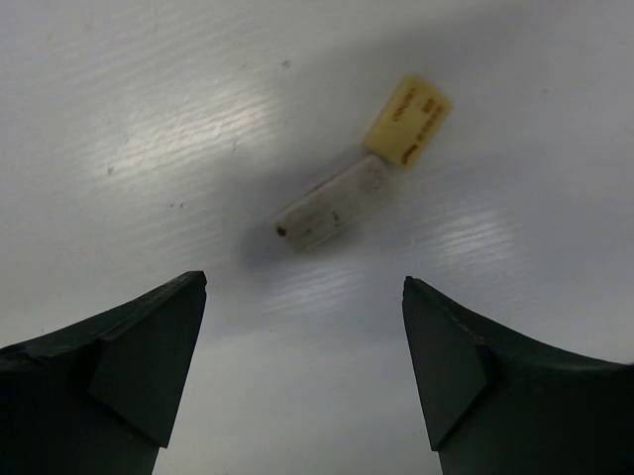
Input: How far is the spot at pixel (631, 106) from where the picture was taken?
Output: 167 mm
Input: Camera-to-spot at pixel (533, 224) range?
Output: 182 mm
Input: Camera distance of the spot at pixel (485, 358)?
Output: 75 mm
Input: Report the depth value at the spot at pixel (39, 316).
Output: 185 mm
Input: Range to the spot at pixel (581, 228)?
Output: 184 mm
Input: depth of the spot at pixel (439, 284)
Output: 190 mm
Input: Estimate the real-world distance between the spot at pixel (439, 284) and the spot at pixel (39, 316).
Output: 194 mm
